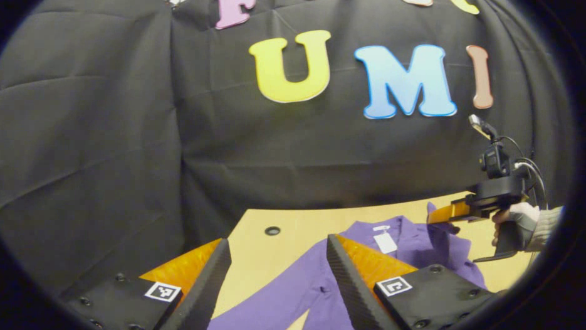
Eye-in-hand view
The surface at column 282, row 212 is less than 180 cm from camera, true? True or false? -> true
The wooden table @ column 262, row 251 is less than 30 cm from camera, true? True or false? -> false
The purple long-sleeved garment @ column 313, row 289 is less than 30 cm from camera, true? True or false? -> false
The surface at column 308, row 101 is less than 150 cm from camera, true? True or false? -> true
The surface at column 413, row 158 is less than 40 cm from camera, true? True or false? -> false
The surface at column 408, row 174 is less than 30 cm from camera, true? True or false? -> false
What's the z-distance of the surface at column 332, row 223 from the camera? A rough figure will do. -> 68 cm
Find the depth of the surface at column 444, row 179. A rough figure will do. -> 66 cm
